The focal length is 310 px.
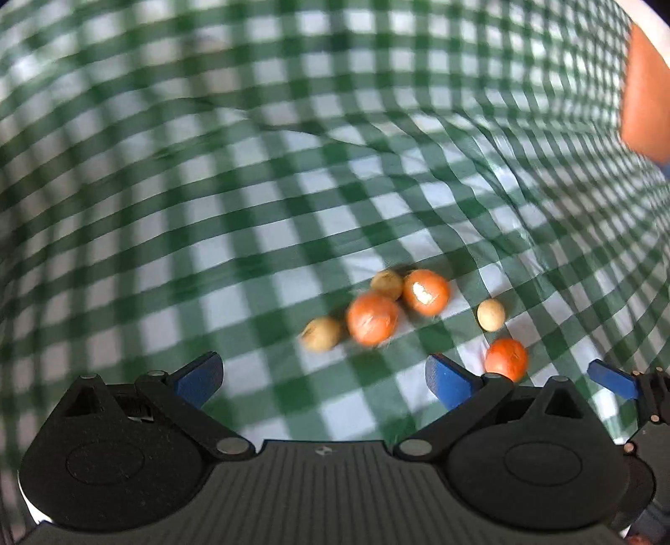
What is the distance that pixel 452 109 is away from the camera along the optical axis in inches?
15.41

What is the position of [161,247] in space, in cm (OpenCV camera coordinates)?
(-15.7, -3.1, 26.6)

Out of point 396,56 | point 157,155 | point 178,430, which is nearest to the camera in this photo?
point 178,430

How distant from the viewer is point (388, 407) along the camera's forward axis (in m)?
0.209

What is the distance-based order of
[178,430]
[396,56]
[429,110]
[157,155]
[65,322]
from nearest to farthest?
1. [178,430]
2. [65,322]
3. [157,155]
4. [396,56]
5. [429,110]

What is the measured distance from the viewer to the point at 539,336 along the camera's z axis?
24.0 cm

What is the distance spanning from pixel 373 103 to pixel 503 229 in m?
0.229

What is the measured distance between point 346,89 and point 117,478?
1.374ft

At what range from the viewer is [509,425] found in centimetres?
6.2

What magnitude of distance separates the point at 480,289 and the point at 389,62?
1.021ft

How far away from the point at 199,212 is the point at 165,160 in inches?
3.50

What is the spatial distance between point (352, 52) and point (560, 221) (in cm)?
33.7

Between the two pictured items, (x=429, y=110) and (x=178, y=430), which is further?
(x=429, y=110)

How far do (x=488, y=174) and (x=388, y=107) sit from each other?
158 millimetres

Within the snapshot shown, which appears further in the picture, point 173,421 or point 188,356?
point 188,356

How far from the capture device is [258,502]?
44 millimetres

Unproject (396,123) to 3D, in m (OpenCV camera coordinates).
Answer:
(0.090, -0.198, 0.356)

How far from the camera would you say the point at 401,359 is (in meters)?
0.229

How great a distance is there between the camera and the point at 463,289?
0.261 m

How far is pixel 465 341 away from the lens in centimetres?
23.8

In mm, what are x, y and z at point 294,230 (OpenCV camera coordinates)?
(-29, -45, 283)

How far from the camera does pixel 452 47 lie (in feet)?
1.087
